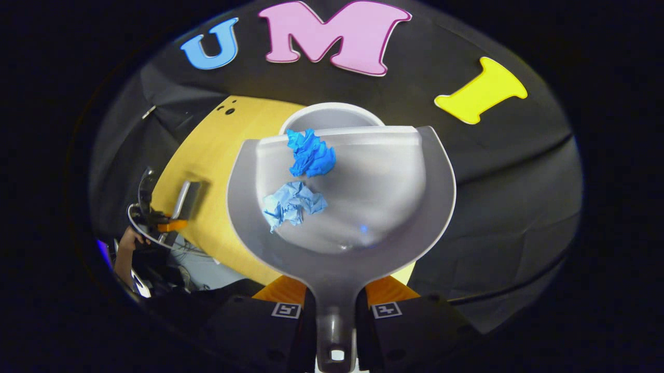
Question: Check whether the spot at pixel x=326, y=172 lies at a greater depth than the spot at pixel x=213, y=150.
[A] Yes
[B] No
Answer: [B] No

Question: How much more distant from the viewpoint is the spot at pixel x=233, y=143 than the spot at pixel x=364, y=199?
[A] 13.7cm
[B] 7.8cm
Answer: [A] 13.7cm

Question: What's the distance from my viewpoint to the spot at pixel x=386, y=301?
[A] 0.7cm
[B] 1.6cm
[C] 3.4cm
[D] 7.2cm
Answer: [D] 7.2cm

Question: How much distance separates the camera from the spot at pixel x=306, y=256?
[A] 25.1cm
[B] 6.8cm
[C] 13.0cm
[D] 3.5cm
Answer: [C] 13.0cm

